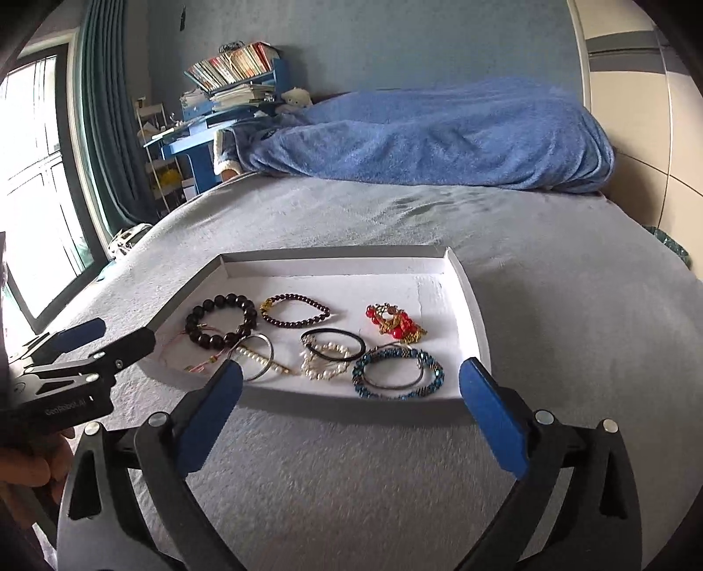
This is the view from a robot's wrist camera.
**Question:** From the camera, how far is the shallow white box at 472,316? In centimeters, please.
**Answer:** Estimated at 19 cm.

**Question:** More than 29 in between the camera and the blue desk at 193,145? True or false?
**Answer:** true

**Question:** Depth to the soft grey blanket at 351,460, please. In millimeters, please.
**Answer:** Roughly 143 mm from the viewpoint.

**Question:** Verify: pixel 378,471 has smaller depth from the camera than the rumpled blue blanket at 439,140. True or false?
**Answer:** true

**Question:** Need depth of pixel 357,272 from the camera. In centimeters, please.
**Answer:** Close to 31 cm.

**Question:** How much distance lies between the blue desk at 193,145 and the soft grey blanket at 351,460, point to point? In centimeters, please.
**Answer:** Roughly 167 cm.

